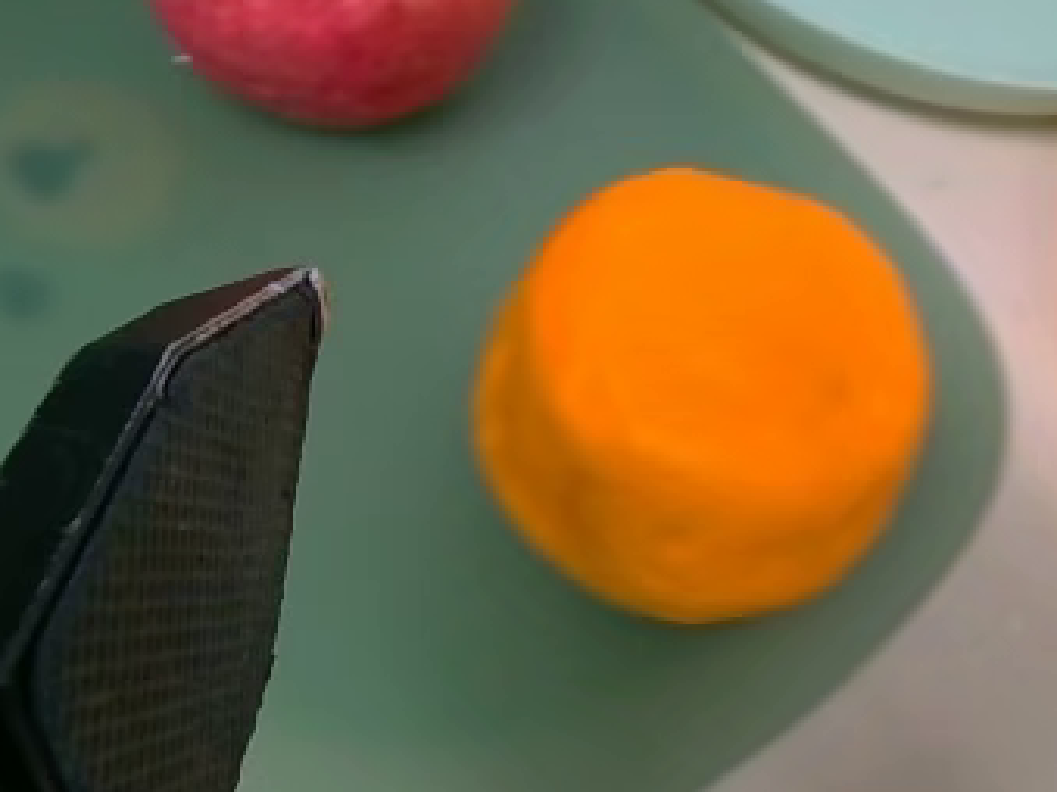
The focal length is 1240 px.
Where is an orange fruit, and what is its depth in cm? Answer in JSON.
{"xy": [699, 385], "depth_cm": 17.6}
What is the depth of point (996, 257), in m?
0.274
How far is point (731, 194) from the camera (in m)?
0.195
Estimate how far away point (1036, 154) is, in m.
0.301
